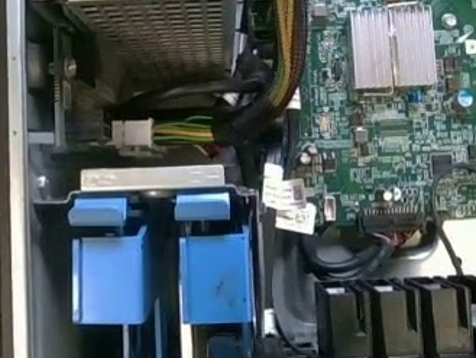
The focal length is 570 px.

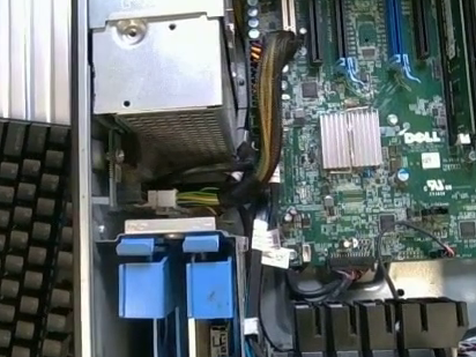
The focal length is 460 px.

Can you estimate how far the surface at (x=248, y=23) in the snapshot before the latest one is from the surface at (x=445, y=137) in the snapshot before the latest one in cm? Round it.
Around 12 centimetres, point to point.
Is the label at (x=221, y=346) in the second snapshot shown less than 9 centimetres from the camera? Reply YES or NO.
NO
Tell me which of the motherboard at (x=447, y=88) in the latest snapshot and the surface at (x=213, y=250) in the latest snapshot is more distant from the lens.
The motherboard at (x=447, y=88) in the latest snapshot is further away.
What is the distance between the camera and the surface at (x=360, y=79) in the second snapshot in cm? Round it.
About 37 centimetres from the camera.
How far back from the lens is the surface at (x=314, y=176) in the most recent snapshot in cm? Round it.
Roughly 36 centimetres from the viewpoint.
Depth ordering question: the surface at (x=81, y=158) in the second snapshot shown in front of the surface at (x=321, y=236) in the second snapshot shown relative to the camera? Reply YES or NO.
YES
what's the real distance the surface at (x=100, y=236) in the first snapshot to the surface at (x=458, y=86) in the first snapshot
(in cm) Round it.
23 centimetres
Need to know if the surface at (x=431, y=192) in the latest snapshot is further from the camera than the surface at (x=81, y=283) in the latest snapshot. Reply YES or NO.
YES
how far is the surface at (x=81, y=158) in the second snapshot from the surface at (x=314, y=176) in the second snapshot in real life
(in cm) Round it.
The distance is about 20 centimetres.
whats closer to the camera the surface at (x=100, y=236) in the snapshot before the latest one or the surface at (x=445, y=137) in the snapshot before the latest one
Going with the surface at (x=100, y=236) in the snapshot before the latest one.
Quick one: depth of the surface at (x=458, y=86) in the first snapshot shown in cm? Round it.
The camera is 32 centimetres from the surface at (x=458, y=86) in the first snapshot shown.
